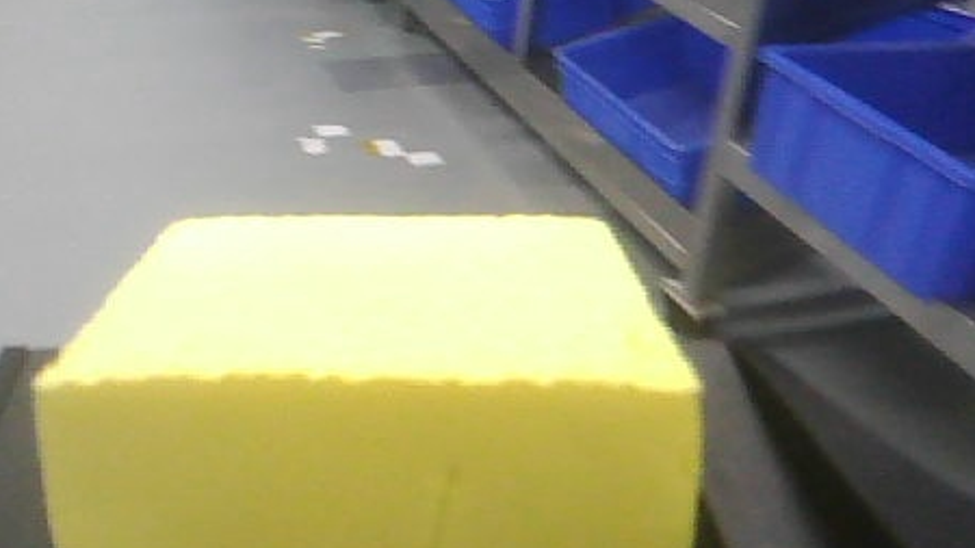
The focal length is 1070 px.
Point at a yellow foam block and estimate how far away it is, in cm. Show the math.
Pixel: (367, 377)
Opposite edges: (40, 447), (700, 447)
Size in pixels = 700 - 40 = 660 px
True size: about 5.0 cm
Depth = focal length * true size / size in pixels = 1070 * 5.0 / 660 = 8.1 cm
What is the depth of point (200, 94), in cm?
234.9
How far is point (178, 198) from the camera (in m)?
1.992
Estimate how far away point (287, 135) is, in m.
2.212
